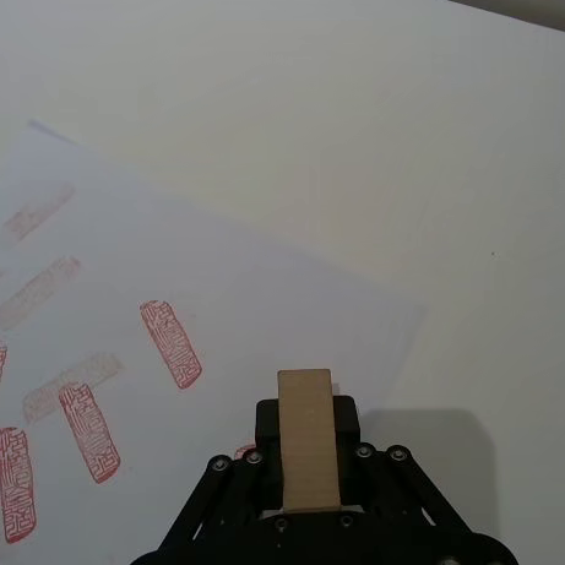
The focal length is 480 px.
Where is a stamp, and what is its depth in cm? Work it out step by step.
Position in the image: (167, 333)
Endpoints: (150, 302), (193, 382)
Apparent span = √((193 - 150)² + (382 - 302)²) = 91 px
Real span ≈ 3.9 cm
Depth = focal length × real span / apparent span = 480 × 3.9 / 91 = 20.6 cm
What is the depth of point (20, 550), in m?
0.170
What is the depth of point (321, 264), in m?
0.207
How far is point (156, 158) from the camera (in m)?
0.226
